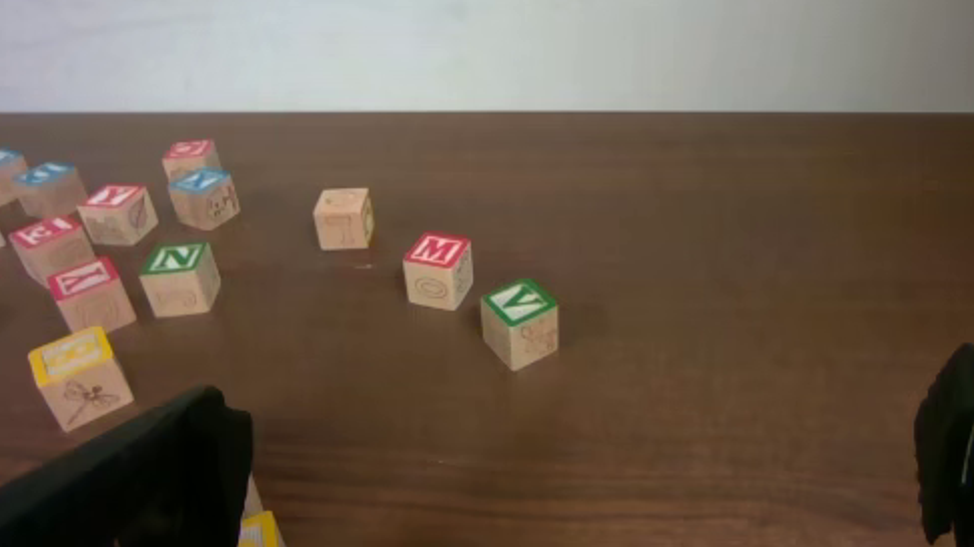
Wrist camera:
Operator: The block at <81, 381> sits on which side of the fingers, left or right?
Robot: left
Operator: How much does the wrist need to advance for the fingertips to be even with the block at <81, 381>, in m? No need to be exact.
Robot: Estimated 0.16 m.
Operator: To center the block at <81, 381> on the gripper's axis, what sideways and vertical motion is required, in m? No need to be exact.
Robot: It's 0.22 m left and 0.14 m down.
